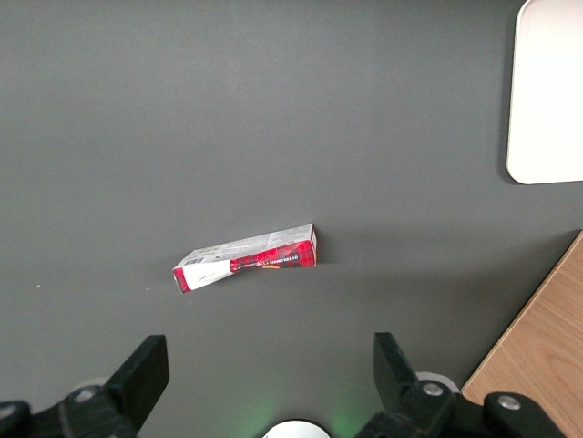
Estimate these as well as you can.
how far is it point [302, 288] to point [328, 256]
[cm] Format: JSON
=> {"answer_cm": 7.5}
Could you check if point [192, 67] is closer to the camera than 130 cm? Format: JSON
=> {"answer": true}
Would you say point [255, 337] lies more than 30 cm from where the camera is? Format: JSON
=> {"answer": true}
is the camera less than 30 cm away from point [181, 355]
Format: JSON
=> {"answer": false}
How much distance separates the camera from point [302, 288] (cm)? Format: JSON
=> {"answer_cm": 62.7}
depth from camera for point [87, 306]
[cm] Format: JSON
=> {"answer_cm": 66.7}
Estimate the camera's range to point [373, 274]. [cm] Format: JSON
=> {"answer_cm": 61.2}
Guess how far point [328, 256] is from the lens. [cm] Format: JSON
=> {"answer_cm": 60.9}
